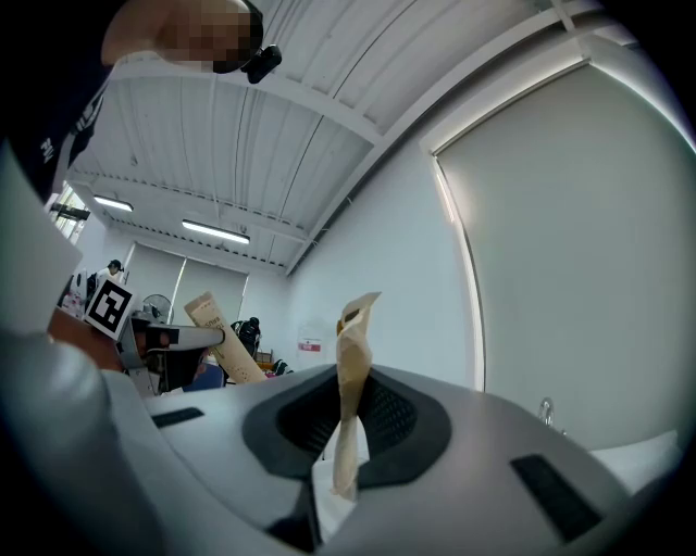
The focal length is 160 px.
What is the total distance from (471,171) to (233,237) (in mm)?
3150

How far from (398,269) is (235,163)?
2240mm

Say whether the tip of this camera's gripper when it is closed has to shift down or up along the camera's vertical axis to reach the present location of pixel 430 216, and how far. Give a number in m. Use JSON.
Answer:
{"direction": "up", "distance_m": 0.403}

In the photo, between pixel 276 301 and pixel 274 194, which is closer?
pixel 274 194

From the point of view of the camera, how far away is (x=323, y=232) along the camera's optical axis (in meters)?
2.580

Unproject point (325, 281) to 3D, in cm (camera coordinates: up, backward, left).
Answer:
(-1.3, -193.7, 29.7)

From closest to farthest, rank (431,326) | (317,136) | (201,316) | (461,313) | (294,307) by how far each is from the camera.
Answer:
(201,316) → (461,313) → (431,326) → (317,136) → (294,307)

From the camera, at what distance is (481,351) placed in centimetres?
58.7

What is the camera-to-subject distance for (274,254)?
373.4 centimetres

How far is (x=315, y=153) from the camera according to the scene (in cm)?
149.2

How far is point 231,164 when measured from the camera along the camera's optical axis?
59.34 inches

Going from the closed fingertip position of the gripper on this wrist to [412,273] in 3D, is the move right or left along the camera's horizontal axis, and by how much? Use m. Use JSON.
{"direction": "right", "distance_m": 0.333}

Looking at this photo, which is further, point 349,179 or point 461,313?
point 349,179

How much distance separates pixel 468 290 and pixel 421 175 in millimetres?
802

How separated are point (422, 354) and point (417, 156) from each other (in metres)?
1.324

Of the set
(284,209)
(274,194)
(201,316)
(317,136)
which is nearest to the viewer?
(201,316)

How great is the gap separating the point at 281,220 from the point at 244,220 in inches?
23.92

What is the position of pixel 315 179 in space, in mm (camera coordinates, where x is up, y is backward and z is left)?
(1254, -1821, 430)

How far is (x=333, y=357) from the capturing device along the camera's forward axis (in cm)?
132.6

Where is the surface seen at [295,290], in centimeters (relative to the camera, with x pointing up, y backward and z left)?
(-20.3, -331.8, 115.5)

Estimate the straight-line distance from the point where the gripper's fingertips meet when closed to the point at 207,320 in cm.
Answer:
22.5

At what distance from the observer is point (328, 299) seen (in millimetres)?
1714

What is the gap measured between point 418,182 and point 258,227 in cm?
245.6

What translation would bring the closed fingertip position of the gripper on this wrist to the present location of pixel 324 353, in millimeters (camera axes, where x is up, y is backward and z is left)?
(-587, -1256, 221)

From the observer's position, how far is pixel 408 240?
3.021 feet

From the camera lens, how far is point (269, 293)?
399.0 cm

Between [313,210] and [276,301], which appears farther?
[276,301]
